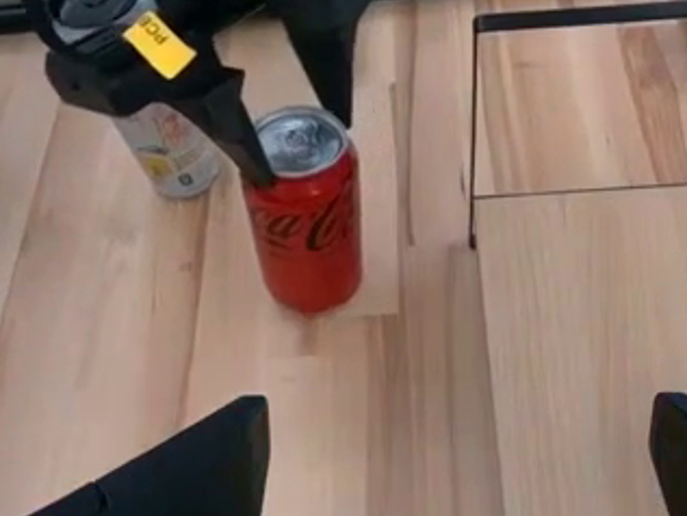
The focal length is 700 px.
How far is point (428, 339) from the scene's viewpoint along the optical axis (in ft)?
1.466

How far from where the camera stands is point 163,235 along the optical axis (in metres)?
0.518

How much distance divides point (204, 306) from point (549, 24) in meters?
0.282

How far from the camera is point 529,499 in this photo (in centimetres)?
34.3

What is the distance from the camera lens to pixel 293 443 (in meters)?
0.422

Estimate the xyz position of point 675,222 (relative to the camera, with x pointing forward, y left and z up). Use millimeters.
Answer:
(414, -202, 22)

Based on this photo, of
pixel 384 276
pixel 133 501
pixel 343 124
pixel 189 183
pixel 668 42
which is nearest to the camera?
pixel 133 501

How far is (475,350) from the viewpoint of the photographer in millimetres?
438

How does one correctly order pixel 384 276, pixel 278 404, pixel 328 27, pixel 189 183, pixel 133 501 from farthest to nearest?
pixel 189 183
pixel 384 276
pixel 278 404
pixel 328 27
pixel 133 501

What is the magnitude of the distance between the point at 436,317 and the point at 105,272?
234 millimetres

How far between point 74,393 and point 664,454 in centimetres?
42.6

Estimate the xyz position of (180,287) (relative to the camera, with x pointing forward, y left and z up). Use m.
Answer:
(0.492, 0.109, -0.021)

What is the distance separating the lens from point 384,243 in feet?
1.608

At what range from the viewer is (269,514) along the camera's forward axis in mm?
401

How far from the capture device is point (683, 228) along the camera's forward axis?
0.411 meters

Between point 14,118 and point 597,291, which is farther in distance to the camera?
point 14,118

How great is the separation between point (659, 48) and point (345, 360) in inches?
14.13

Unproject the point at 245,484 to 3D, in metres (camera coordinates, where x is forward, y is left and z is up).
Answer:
(0.094, 0.013, -0.030)

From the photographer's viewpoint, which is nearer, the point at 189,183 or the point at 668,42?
the point at 189,183

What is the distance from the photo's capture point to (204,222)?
1.704 feet

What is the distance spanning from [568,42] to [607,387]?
0.319 meters

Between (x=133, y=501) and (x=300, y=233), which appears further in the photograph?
(x=300, y=233)

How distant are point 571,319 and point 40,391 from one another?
1.099 ft
